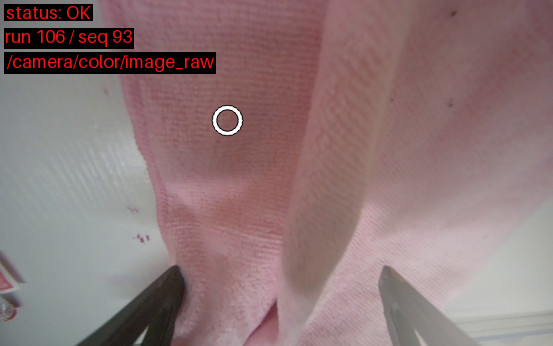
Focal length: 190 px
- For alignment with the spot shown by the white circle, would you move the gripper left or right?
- Left
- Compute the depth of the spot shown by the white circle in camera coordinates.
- 73 millimeters
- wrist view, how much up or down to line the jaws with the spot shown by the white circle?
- Up: 71 millimeters
